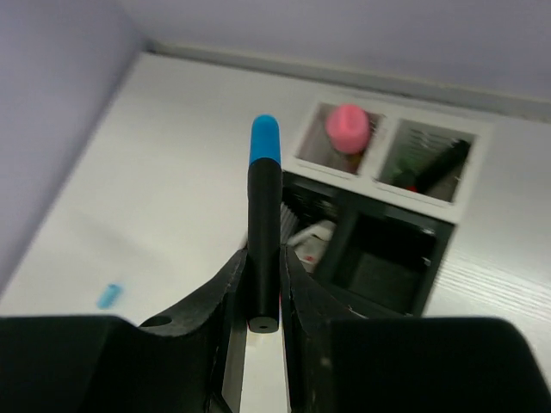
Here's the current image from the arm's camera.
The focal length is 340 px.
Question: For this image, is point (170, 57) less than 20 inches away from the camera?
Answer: No

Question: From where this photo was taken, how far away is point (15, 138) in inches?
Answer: 23.9

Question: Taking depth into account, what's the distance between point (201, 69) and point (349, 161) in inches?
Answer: 16.4

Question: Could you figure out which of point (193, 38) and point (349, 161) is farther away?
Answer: point (193, 38)

